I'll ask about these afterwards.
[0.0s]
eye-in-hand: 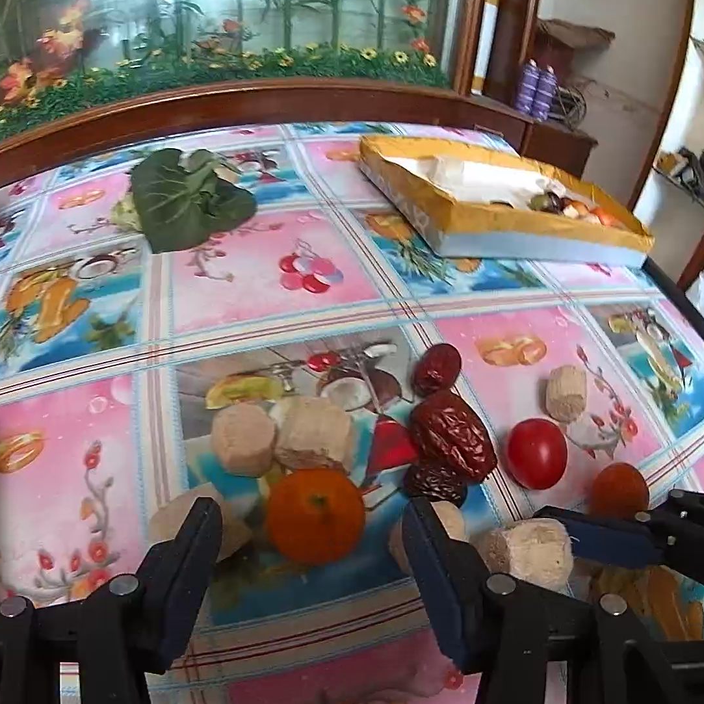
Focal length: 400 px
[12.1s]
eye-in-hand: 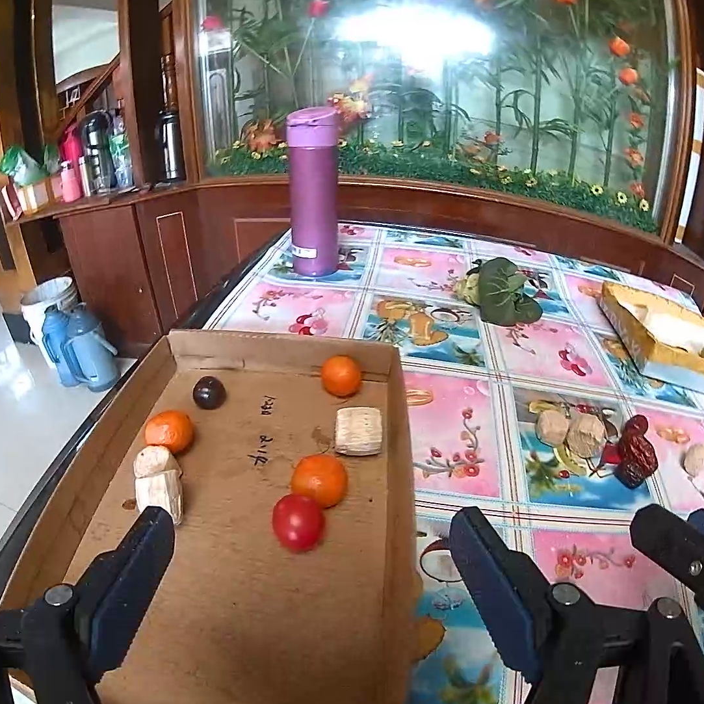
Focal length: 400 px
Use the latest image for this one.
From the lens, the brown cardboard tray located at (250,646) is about 18 centimetres away.
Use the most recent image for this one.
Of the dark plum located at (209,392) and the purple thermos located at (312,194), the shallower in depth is the dark plum.
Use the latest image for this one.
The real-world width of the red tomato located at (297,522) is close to 3 centimetres.
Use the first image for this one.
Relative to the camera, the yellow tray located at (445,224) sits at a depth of 24 centimetres.
